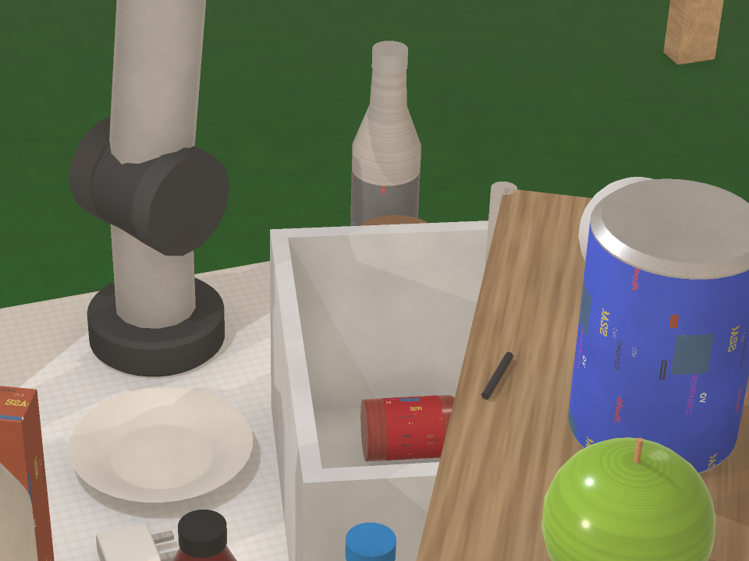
Query: What's the depth of the can located at [665, 320] in this frame? Answer in meters. Digits only.
Result: 0.69
Query: What's the extra depth of pixel [445, 2] beyond pixel [312, 224]? Answer in meters. Digits only.
Result: 0.81
Query: Figure out whether pixel [705, 177] or the bottle located at [404, 427] is nearer the camera.
Result: bottle located at [404, 427]
Query: From this vantage point, how far off is the plate located at [160, 444]? Answer in meters. Digits only.
Result: 1.36
Query: i need the depth for pixel [479, 97]
Answer in meters. Digits only.
Result: 3.49
Query: Distance of pixel [317, 541] from the lens? Answer in meters. Digits only.
Result: 1.09
Query: What is the distance between the bottle located at [404, 427] and the plate located at [160, 444], measured point to point? Answer in meters. Digits only.
Result: 0.20
